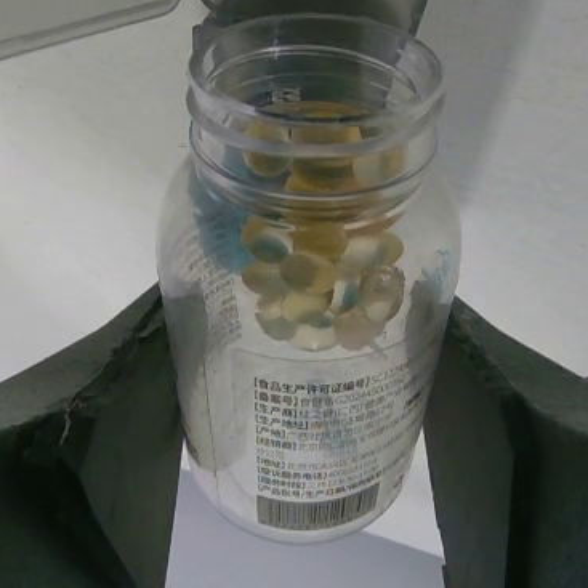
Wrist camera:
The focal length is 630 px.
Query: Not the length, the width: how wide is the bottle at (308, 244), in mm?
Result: Probably around 48 mm.
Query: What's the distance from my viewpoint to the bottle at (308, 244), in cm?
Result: Around 8.8 cm.
